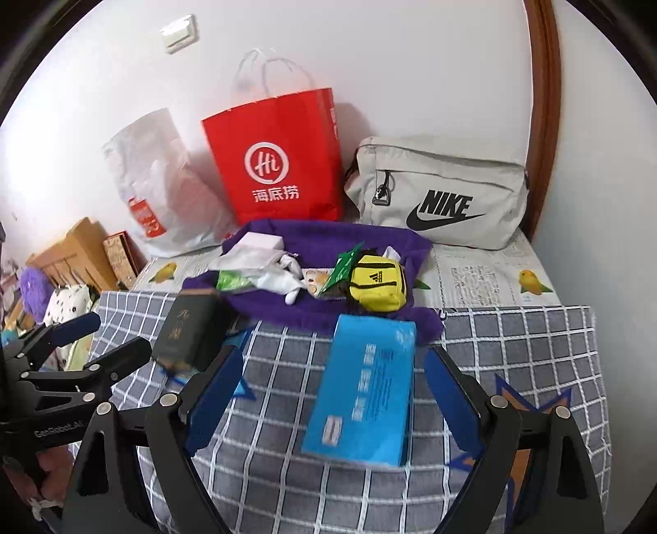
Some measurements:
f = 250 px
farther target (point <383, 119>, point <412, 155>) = Point <383, 119>.
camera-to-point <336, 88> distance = 16.0 inches.
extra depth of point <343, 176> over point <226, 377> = 16.1 inches.
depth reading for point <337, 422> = 7.8 inches.
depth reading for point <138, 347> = 4.7 inches.
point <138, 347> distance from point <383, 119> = 21.6 inches.
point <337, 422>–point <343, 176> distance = 18.0 inches.
